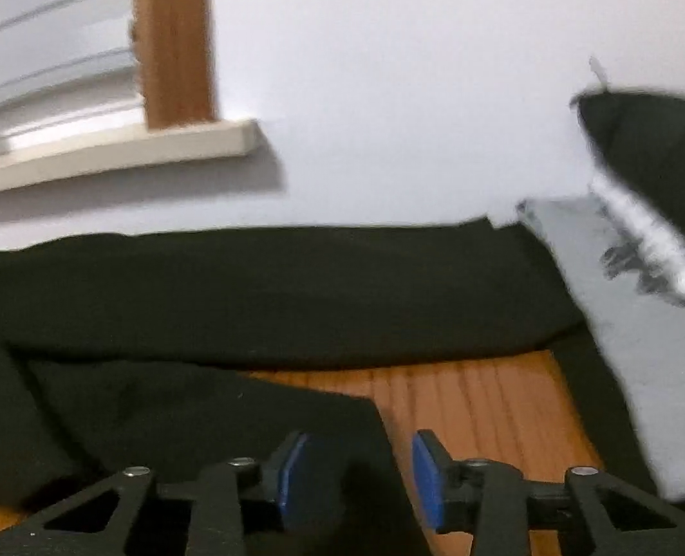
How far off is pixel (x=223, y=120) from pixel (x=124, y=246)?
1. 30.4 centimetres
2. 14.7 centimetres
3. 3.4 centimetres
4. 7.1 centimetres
2
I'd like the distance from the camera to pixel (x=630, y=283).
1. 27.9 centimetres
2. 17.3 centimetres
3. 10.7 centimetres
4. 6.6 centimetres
1
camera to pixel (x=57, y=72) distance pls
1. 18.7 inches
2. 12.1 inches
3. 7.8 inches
1
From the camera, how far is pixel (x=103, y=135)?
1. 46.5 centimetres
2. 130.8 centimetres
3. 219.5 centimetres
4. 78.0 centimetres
1
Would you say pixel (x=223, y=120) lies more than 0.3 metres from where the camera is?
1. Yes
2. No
1
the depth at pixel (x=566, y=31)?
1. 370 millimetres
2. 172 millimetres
1
